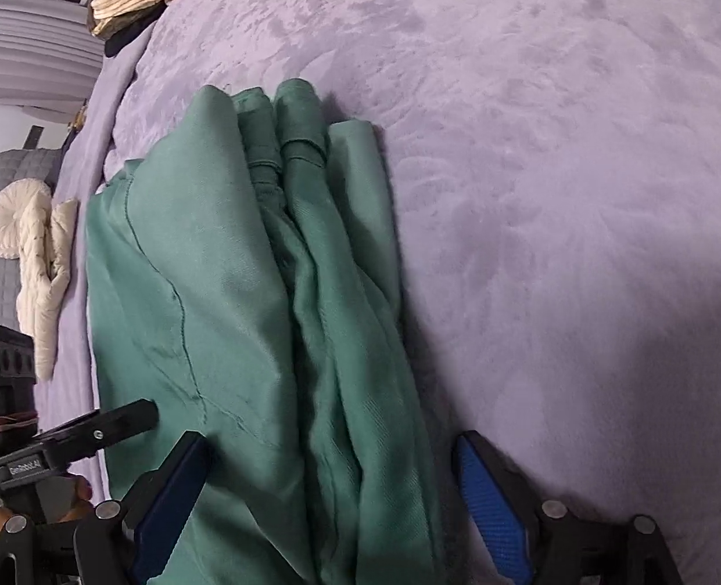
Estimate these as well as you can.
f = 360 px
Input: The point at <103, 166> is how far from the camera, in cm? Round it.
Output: 50 centimeters
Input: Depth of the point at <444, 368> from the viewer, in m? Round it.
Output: 0.10 meters
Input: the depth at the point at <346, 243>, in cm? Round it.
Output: 11 centimeters
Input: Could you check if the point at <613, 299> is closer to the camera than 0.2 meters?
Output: yes
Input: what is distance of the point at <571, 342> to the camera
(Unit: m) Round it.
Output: 0.08 meters
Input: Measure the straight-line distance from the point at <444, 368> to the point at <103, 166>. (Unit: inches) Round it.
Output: 27 inches
